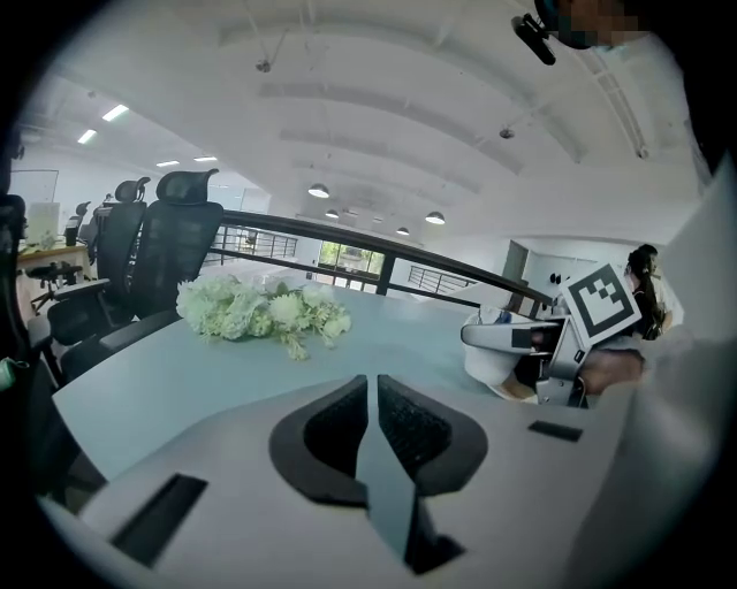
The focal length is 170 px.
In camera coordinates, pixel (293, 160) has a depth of 4052mm.
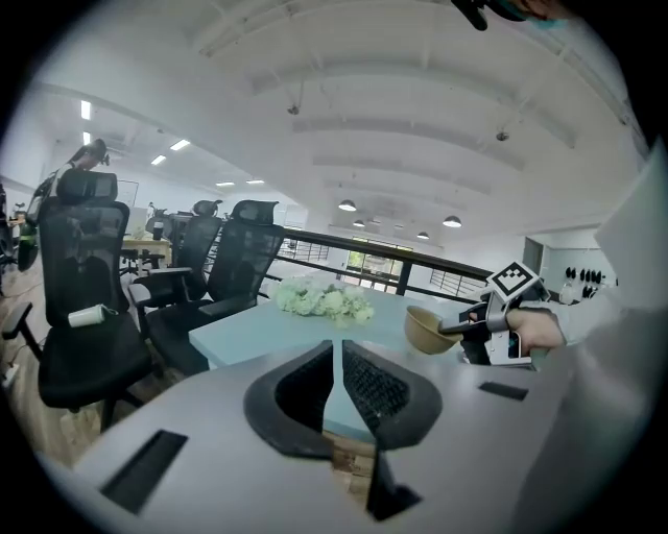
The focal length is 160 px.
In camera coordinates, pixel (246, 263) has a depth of 827mm.
